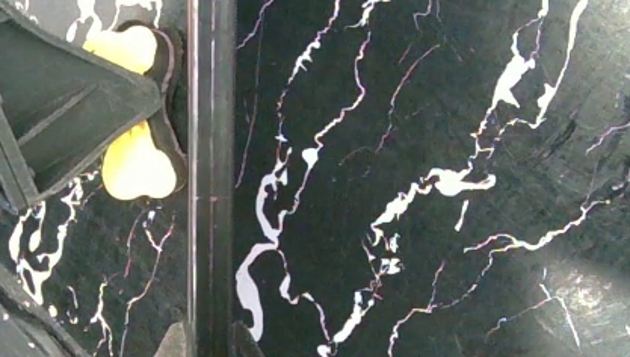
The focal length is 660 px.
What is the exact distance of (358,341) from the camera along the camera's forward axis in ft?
0.88

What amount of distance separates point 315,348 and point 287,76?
114 mm

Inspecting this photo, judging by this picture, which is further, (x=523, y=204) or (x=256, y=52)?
(x=256, y=52)

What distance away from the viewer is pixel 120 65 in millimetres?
284

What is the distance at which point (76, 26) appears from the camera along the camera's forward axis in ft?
1.05

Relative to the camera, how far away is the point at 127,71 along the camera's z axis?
260 mm

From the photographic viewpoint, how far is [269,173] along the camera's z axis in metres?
0.28

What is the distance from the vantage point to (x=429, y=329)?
252 millimetres

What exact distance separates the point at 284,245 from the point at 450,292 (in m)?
0.07

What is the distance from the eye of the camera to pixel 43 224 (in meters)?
0.36

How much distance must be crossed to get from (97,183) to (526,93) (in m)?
0.21

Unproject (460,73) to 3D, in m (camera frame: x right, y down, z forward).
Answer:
(0.048, -0.035, 0.236)

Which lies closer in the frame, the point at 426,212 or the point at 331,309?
the point at 426,212

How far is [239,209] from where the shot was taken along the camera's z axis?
0.944 ft

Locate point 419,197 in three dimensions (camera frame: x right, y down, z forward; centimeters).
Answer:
(3.7, 0.8, 24.8)

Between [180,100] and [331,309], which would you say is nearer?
[331,309]

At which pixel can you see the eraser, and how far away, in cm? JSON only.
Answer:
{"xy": [132, 161], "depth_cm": 28.3}

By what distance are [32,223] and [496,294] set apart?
10.13 inches
